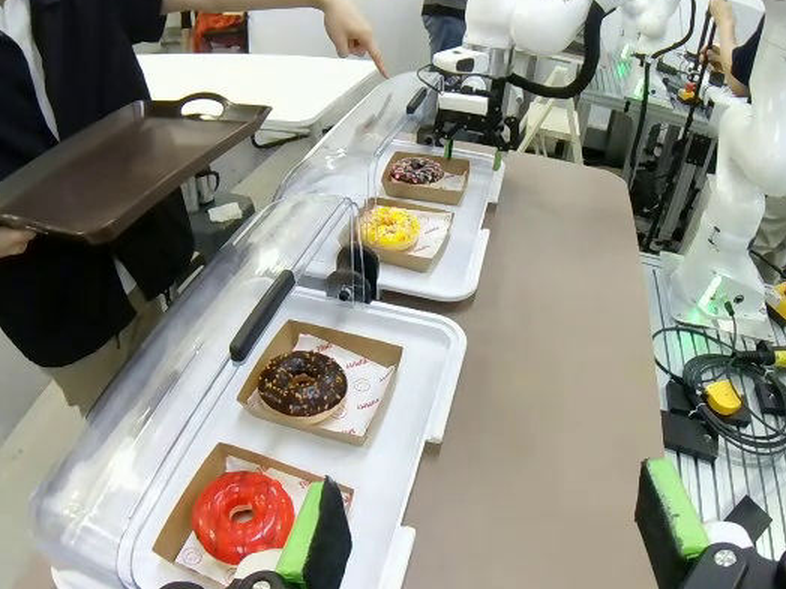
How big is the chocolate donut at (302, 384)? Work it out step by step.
Actual span ≈ 9.2 cm
Opposite edges: (261, 371), (344, 397)
Apparent span = √((344 - 261)² + (397 - 371)²) = 87 px
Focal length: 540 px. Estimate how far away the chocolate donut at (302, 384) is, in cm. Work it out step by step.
Depth = focal length × actual span / apparent span = 540 × 9.2 / 87 = 57.1 cm
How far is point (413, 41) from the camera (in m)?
2.80
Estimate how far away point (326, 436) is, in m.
0.52
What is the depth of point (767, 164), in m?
0.75
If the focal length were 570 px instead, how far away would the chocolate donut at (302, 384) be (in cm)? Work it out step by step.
Depth = focal length × actual span / apparent span = 570 × 9.2 / 87 = 60.3 cm
